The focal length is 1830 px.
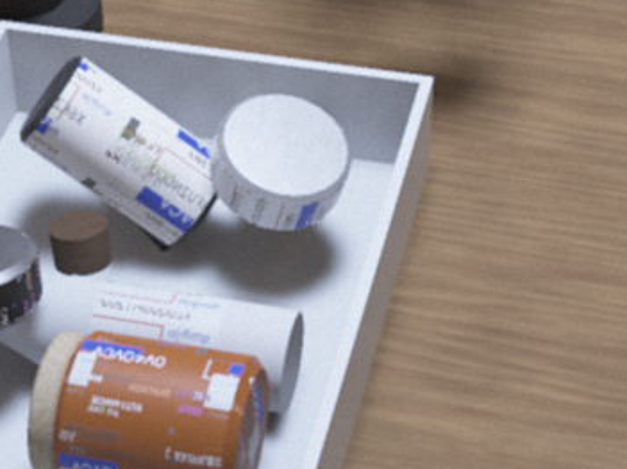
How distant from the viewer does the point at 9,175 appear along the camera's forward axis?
1.233 metres

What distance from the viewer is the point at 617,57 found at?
134.0cm

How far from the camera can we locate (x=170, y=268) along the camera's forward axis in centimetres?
116.3

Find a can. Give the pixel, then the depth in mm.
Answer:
[279, 161], 1107 mm

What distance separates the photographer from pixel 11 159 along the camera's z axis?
4.089 ft

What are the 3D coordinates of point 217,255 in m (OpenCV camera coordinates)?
(-0.062, 0.014, 1.172)

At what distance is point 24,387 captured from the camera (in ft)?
3.554

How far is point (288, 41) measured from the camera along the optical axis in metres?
1.356

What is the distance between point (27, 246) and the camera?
1042mm

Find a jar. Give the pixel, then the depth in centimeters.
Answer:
(149, 421), 95.7 centimeters

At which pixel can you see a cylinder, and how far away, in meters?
(81,243), 1.076 meters

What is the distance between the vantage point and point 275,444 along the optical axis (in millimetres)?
1050
